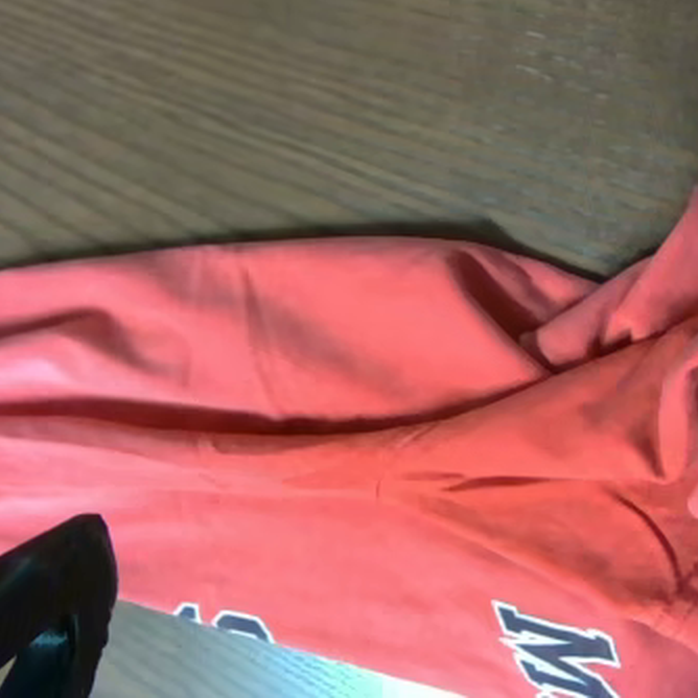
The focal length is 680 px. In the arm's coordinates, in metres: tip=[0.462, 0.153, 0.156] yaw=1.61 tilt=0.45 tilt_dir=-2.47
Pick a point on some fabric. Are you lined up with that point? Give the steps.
Fabric: at (446, 464)
Going straight down, the gripper lands at: (553, 402)
Offset right in the image ≈ -0.038 m
Offset up in the image ≈ -0.026 m
Image right, in the arm's axes = (cos(yaw), sin(yaw)) = (cos(1.61), sin(1.61)) = (-0.039, 0.999)
Image up, in the arm's axes = (-sin(yaw), cos(yaw)) = (-0.999, -0.039)
Move = offset right · image right + offset up · image up = -0.038 · (-0.039, 0.999) + (-0.026) · (-0.999, -0.039) = (0.027, -0.037) m
Goal = tip + move = (0.462, 0.153) + (0.027, -0.037) = (0.489, 0.116) m
Distance to move = √(0.027² + (-0.037)²) = 0.046 m
Lined up (within 0.02 m)? 0.046 ≥ 0.02, so no
